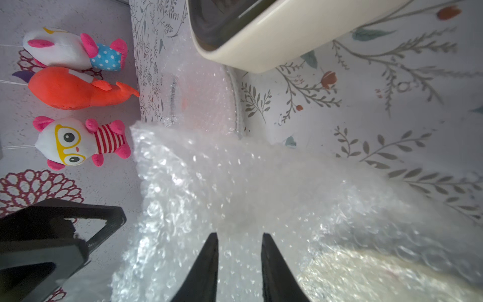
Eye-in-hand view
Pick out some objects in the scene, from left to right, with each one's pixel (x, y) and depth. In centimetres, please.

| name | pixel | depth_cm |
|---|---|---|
| white pink plush toy | [49, 46] | 38.8 |
| orange whale plush toy | [58, 87] | 41.3 |
| white pink plush toy | [64, 142] | 42.9 |
| white plastic container | [287, 30] | 10.3 |

